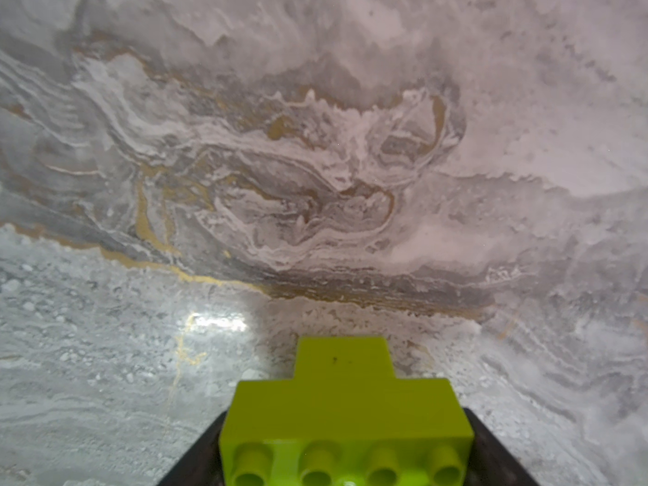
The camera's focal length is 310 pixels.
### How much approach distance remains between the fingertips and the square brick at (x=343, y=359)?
14 mm.

